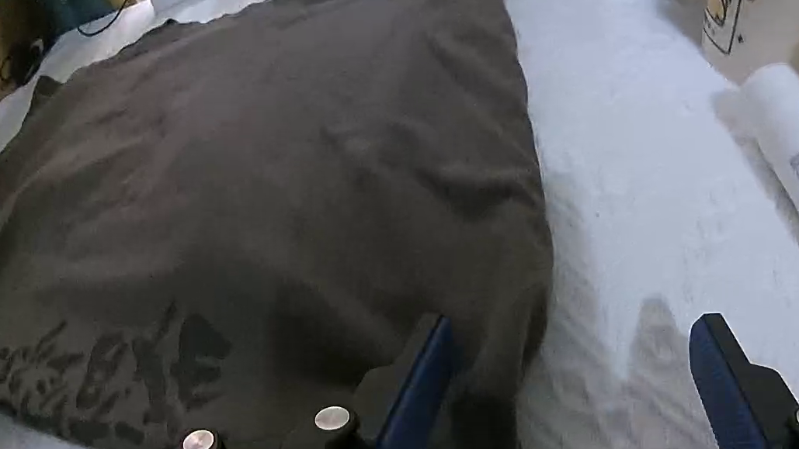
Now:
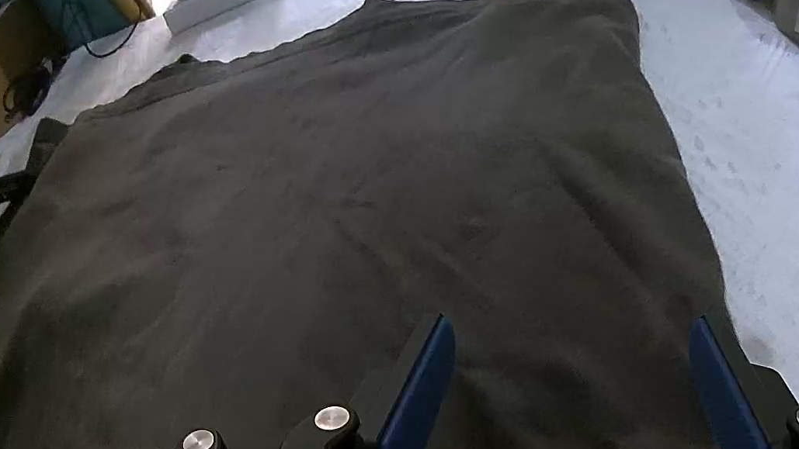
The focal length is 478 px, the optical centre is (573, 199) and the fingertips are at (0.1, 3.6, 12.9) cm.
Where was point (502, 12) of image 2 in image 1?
out of view
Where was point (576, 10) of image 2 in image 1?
out of view
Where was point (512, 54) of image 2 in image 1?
out of view
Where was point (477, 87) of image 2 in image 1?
[383, 21]
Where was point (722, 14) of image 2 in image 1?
out of view
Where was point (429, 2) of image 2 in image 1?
out of view
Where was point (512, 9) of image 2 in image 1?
out of view
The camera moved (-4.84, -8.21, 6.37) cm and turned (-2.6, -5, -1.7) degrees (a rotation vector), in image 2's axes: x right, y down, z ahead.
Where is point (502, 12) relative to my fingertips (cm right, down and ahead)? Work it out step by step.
In image 1: out of view, so can't triangulate
Estimated depth ~ 23.7 cm
Right of the camera ~ -3.8 cm
Down from the camera ~ -9.9 cm
Offset = (right, down, depth) - fingertips = (-3.8, -9.9, 23.7) - (0.1, 3.6, 12.9) = (-3.9, -13.5, 10.8) cm
If I closed now, would that point be between the fingertips? no
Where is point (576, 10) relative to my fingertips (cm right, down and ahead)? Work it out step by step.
In image 1: out of view, so can't triangulate
Estimated depth ~ 23.4 cm
Right of the camera ~ 0.1 cm
Down from the camera ~ -9.8 cm
Offset = (right, down, depth) - fingertips = (0.1, -9.8, 23.4) - (0.1, 3.6, 12.9) = (0.0, -13.4, 10.5) cm
If I closed now, would that point be between the fingertips? no
